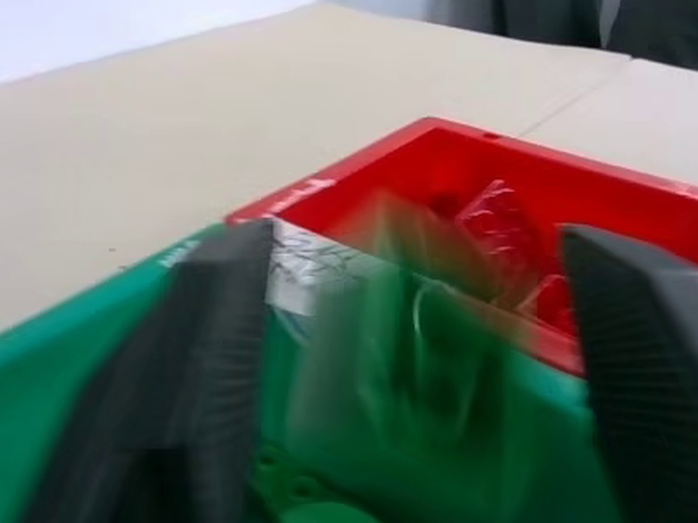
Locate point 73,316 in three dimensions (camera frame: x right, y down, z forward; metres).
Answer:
(-0.069, 0.014, 0.174)

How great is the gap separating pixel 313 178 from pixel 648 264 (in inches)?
7.23

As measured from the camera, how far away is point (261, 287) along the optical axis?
0.298ft

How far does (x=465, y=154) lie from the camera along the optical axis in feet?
0.93

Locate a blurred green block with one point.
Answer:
(413, 354)

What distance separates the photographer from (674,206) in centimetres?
23.7

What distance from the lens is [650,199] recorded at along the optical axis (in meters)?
0.24

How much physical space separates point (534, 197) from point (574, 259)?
177mm

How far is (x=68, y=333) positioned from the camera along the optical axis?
17.1 cm

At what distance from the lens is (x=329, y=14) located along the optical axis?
824 millimetres

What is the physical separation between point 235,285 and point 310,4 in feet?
2.57

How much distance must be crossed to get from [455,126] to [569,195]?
59 mm

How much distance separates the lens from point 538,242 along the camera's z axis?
27.3cm

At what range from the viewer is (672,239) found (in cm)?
24.0

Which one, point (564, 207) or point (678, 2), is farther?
point (678, 2)

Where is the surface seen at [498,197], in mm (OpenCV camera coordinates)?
(60, -26, 274)
